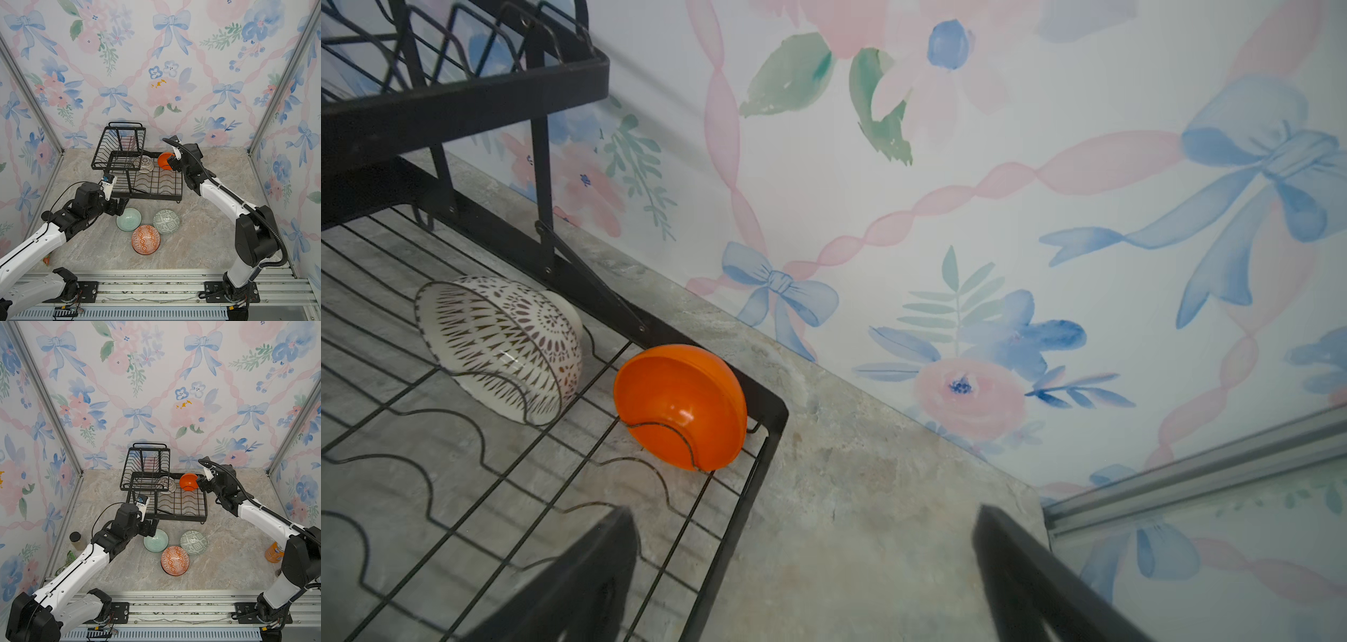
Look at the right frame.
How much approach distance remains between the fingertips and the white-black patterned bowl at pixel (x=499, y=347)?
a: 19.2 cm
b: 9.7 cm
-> a: 19.2 cm
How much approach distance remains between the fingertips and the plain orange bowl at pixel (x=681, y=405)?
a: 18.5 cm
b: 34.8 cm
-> a: 18.5 cm
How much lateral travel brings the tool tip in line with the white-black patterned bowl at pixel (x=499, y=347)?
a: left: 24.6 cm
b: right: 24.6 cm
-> a: left: 24.6 cm
